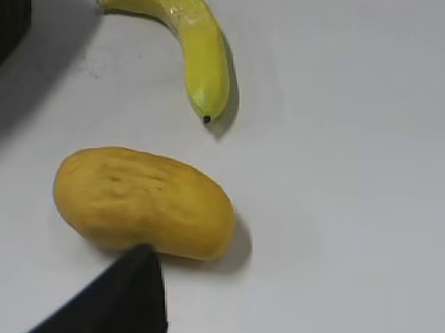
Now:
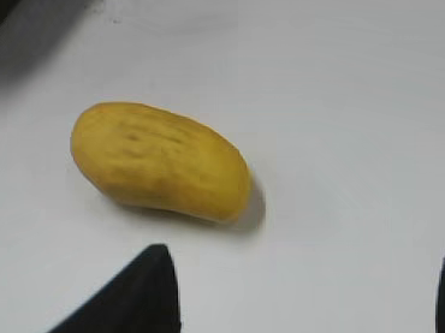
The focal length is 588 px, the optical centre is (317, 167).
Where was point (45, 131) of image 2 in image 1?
[27, 183]
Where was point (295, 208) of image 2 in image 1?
[280, 242]
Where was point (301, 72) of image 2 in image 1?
[280, 112]
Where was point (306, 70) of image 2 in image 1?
[284, 110]
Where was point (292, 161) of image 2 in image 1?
[276, 197]
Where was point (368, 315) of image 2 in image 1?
out of view
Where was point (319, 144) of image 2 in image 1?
[301, 179]
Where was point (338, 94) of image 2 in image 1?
[317, 130]
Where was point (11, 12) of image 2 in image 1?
out of view
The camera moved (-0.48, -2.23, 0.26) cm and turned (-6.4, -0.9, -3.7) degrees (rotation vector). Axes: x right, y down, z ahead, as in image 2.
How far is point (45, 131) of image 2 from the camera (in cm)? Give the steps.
In image 1: (27, 183)
Lens distortion: small
Corrected for the turn = (27, 183) rotated by (6.4, 0.9, 3.7) degrees = (39, 99)
Parallax in y = 99 - 131 = -32 px
Pixels from centre = 99 - 167 = -68 px
Depth = (focal length * move down - pixels from centre * move ahead) / parallax = (588 * (-2.23) - (-68) * 0.26) / (-32) = (-1311.24 - (-17.68)) / (-32) = -1293.56 / (-32) = 40.4 cm
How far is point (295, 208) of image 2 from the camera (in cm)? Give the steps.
In image 1: (280, 242)
Lens distortion: small
Corrected for the turn = (280, 242) rotated by (6.4, 0.9, 3.7) degrees = (287, 174)
Parallax in y = 174 - 208 = -34 px
Pixels from centre = 174 - 167 = 7 px
Depth = (focal length * move down - pixels from centre * move ahead) / parallax = (588 * (-2.23) - 7 * 0.26) / (-34) = (-1311.24 - 1.82) / (-34) = -1313.06 / (-34) = 38.6 cm
